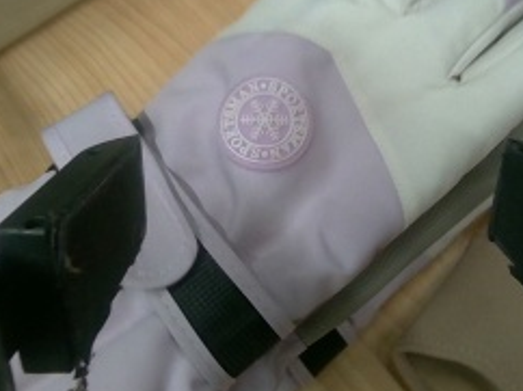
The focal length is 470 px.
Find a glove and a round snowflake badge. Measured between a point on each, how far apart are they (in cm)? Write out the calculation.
Glove: pixel (331, 115), depth ≈ 14.3 cm
Round snowflake badge: pixel (264, 122), depth ≈ 14.1 cm
Difference across the image ≈ 2.0 cm
Depth difference = 14.3 - 14.1 = 0.2 cm
Straight-line distance = √(difference across the image² + depth difference²) = √(2.0² + 0.2²) = 2.0 cm
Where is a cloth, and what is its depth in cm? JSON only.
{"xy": [483, 351], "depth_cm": 15.6}
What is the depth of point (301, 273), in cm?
13.1
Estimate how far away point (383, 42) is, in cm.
15.2
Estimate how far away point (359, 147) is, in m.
0.140
